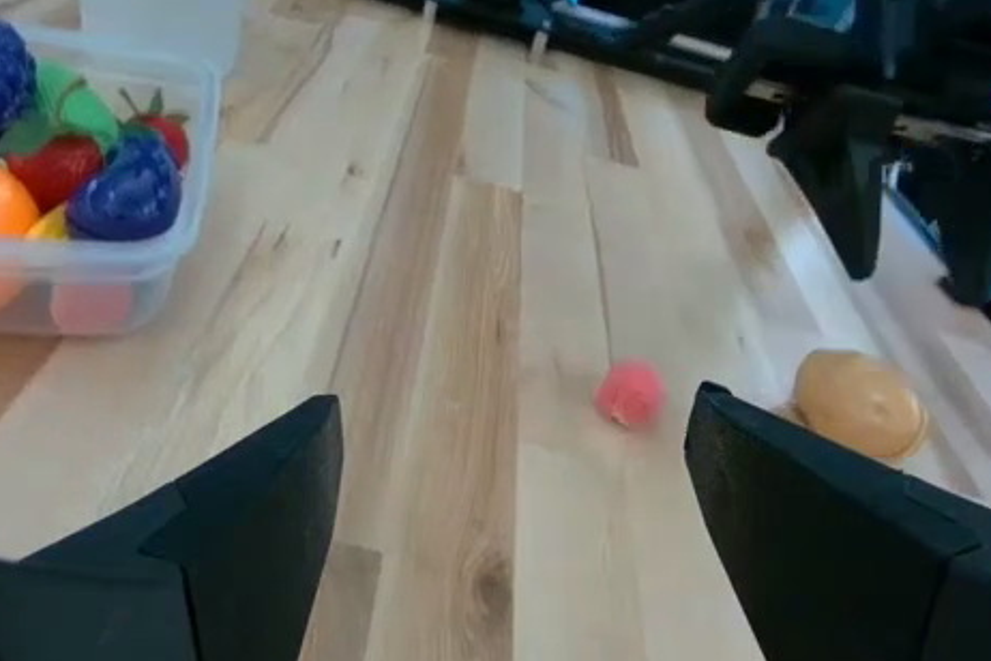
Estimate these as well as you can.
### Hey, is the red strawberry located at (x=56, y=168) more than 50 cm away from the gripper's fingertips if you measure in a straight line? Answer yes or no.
no

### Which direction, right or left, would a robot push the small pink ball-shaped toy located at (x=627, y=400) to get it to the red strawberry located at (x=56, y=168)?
left

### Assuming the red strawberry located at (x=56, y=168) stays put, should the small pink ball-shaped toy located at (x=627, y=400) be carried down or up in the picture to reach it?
up

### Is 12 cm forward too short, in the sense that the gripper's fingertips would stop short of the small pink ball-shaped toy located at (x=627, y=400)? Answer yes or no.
yes

